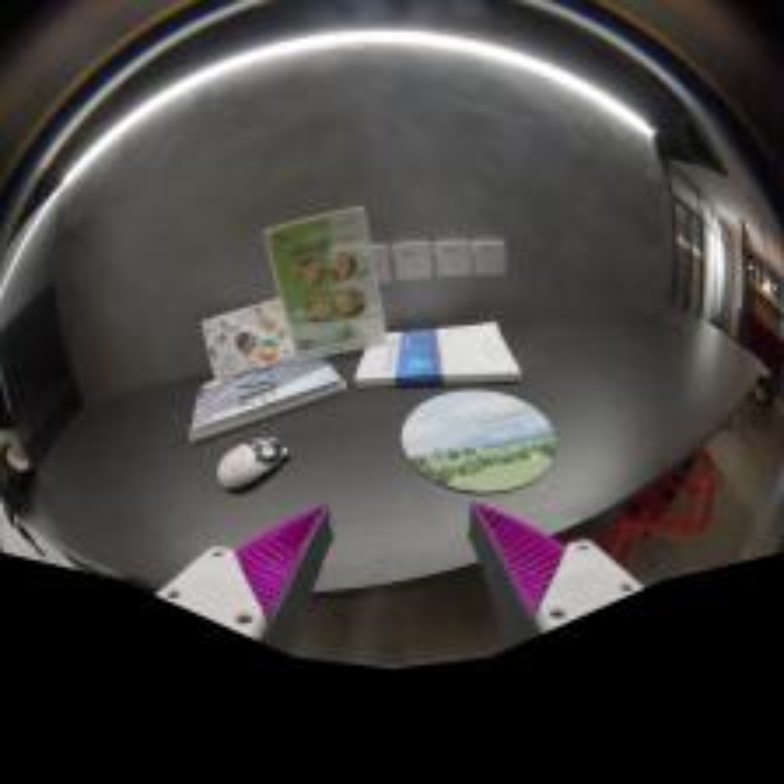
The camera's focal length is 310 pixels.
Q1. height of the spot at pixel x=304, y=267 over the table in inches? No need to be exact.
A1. 9 in.

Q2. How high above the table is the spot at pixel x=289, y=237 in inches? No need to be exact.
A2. 11 in.

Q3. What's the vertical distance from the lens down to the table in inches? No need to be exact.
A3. 10 in.

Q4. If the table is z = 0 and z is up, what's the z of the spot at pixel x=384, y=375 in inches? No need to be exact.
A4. 1 in.

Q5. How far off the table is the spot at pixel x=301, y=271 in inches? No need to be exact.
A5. 8 in.

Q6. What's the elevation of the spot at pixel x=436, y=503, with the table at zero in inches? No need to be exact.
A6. 0 in.

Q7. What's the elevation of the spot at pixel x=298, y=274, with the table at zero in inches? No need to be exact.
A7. 8 in.

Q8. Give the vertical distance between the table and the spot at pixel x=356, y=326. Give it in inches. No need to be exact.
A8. 3 in.

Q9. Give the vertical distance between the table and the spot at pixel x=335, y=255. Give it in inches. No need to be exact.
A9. 9 in.

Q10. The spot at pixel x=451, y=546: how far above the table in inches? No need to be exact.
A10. 0 in.

